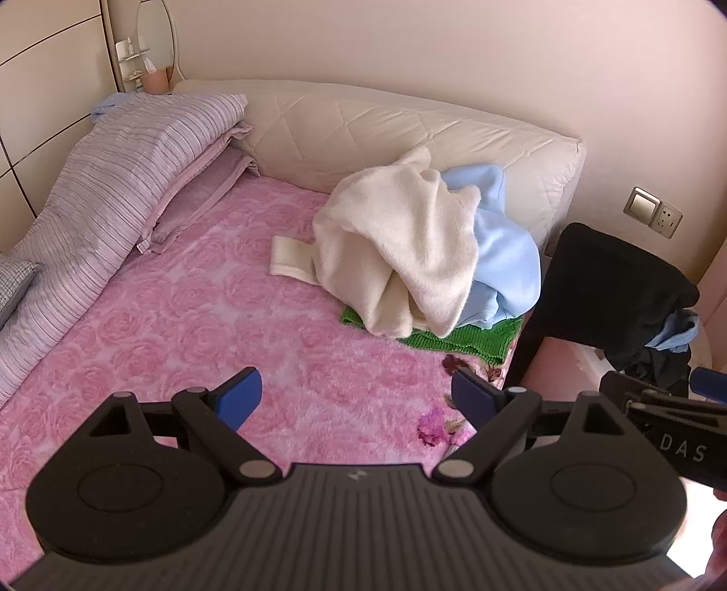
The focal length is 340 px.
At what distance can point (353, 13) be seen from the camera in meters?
0.603

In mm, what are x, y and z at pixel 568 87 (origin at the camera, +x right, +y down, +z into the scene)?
(478, -489, 548)

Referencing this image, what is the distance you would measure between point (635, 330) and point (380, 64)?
0.813 meters

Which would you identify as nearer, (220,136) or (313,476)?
(313,476)

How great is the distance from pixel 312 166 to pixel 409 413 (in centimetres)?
64.6

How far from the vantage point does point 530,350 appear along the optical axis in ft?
2.534

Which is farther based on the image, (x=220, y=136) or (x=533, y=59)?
(x=220, y=136)

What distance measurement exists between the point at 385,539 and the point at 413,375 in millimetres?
491

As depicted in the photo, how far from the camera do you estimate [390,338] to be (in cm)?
56.3

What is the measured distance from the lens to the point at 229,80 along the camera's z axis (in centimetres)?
79.6

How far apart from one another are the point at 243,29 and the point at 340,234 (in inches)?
30.32

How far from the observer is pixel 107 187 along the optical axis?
0.609 m

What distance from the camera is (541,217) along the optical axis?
25.43 inches

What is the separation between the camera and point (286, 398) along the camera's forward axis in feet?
1.577

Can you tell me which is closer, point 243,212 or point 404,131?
point 404,131

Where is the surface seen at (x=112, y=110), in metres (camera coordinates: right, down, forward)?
(-0.856, -0.648, 0.777)

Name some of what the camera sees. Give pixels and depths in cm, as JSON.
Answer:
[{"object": "pink blanket", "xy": [204, 318], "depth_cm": 59.4}]

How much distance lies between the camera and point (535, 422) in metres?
0.084
